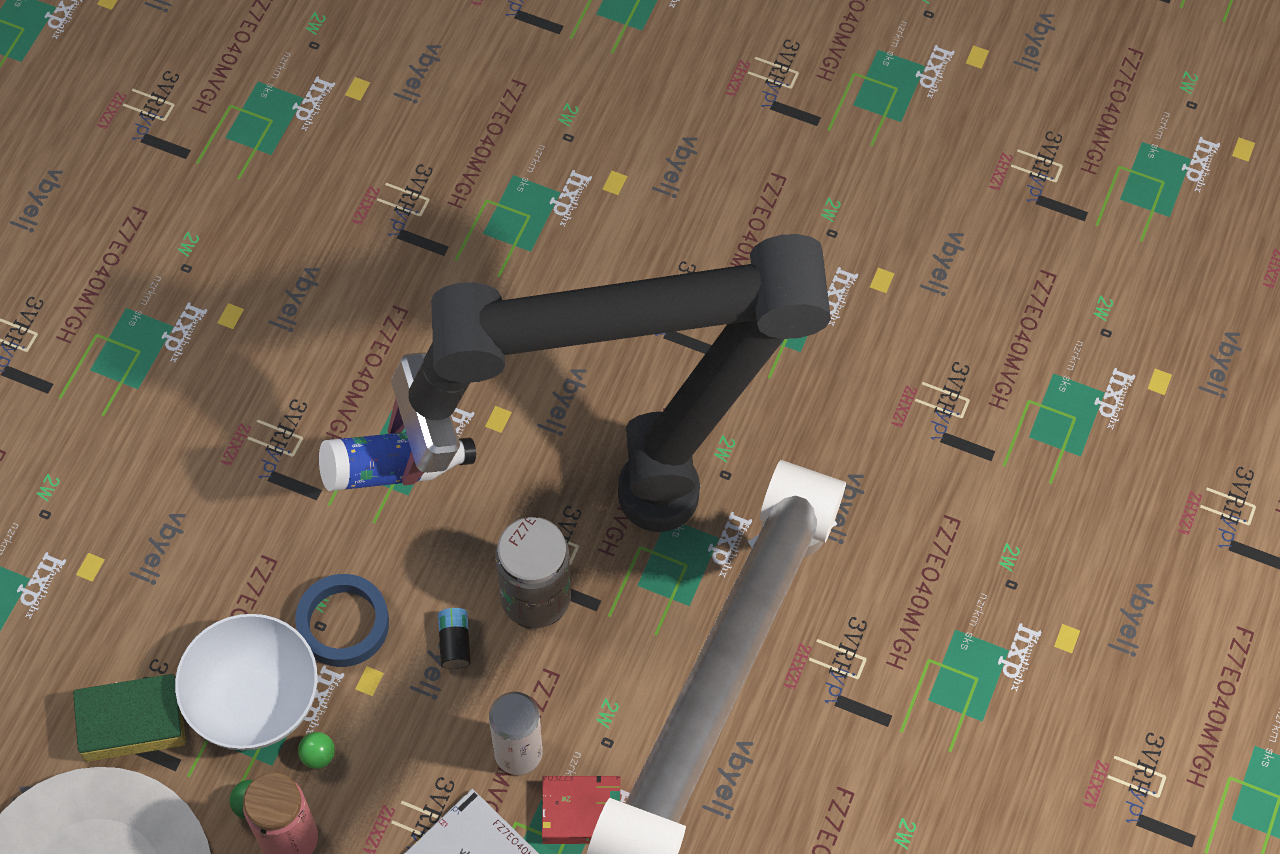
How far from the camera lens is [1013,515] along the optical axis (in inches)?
106.93

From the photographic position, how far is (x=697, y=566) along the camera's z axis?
2.69 m

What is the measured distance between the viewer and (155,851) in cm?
253.3

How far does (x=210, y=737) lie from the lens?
255.4 centimetres

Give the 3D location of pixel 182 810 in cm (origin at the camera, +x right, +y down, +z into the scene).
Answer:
(-49.4, 41.4, 254.3)

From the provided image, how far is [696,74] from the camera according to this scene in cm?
297.1

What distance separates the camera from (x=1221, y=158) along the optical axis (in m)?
2.93

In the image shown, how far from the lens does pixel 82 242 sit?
9.375ft

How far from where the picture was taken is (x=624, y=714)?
2.61 meters

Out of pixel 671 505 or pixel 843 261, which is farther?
pixel 843 261

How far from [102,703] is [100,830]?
0.14m

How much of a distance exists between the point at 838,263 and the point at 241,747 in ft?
3.02

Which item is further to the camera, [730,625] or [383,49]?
[383,49]

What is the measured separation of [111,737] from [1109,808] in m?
1.09

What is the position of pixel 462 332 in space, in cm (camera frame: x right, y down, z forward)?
(-17.6, -9.4, 233.6)

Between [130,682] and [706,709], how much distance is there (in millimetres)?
787

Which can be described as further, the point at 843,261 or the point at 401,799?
the point at 843,261
